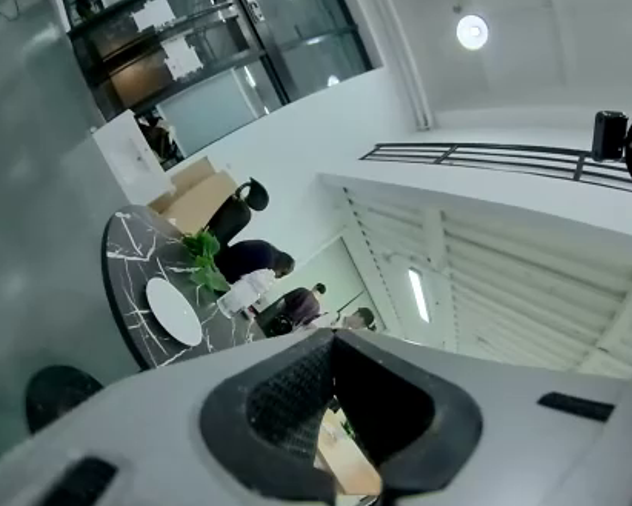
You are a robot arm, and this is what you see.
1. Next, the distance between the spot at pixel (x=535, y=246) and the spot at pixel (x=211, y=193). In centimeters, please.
353.2
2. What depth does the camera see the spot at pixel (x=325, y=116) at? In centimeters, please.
324.7
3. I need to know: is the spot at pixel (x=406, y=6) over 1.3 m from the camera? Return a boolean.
True
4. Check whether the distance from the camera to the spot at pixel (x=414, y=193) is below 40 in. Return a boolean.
False
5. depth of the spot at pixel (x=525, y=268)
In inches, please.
66.8
